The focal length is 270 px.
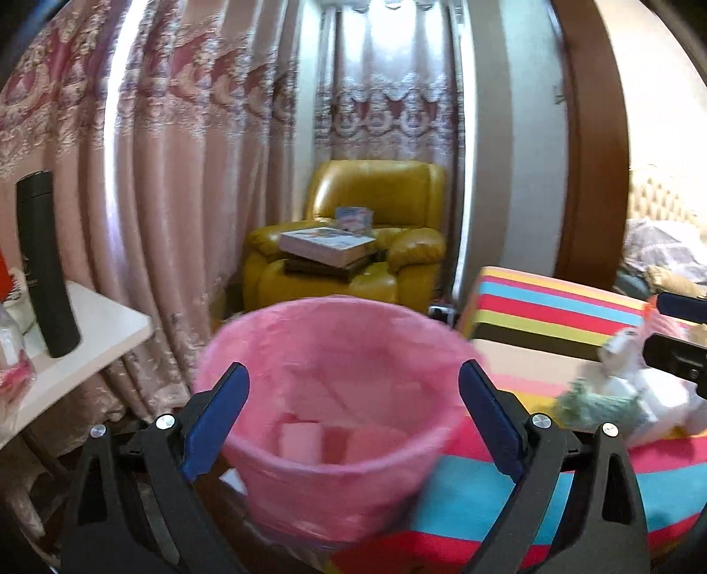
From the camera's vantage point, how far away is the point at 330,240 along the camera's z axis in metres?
1.112

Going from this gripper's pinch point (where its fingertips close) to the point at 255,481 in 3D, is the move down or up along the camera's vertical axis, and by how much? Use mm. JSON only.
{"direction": "down", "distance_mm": 80}

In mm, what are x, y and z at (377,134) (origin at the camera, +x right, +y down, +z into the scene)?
(150, -1105, 1686)

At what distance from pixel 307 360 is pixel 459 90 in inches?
73.94

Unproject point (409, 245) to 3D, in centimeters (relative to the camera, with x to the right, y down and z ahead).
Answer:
(20.9, -17.7, 102.9)

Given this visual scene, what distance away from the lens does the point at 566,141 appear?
59.2cm

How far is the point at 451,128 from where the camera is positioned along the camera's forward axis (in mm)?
1470

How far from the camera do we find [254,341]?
277 mm

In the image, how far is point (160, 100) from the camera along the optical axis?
0.539 metres

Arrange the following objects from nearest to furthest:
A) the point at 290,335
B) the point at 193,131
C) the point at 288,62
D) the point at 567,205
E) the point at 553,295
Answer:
the point at 290,335
the point at 553,295
the point at 567,205
the point at 193,131
the point at 288,62

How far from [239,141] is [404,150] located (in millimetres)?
1098

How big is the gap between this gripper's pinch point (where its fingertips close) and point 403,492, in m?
0.099

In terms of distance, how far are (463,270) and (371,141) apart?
1.091 meters

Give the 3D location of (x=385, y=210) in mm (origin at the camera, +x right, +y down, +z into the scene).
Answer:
(172, -467, 1522)

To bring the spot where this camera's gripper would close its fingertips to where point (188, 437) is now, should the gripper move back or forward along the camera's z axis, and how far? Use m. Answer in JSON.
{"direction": "back", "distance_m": 0.071}

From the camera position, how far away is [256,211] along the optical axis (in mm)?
1368

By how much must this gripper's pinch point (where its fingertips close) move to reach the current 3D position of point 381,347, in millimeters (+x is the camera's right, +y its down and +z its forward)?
(30, 32, 188)

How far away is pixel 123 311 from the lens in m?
0.305

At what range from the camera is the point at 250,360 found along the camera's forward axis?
0.275 m

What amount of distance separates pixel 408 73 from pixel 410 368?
196.8cm

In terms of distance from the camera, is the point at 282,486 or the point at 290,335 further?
the point at 290,335

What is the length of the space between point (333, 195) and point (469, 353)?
5.056 feet

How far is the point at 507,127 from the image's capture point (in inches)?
47.51

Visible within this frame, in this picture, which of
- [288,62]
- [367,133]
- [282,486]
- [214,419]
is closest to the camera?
[214,419]

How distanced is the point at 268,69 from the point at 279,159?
55.6 cm

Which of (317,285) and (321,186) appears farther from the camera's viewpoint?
(321,186)
